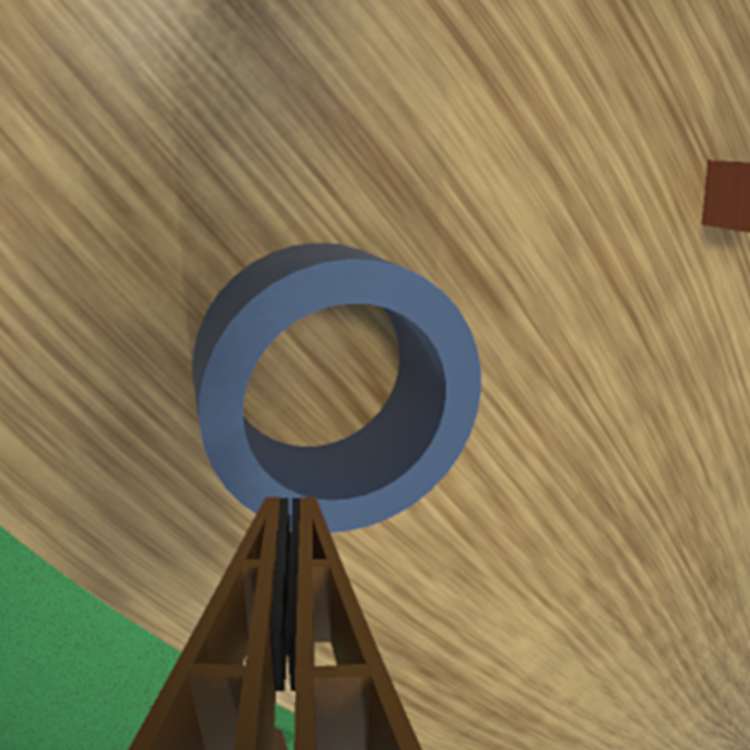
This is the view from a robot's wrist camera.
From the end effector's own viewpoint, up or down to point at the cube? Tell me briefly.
Needs to go up.

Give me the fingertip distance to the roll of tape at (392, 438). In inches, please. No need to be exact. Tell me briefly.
The fingertips are 5 inches from the roll of tape.

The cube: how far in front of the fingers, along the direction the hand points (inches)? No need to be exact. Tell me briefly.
About 6 inches.

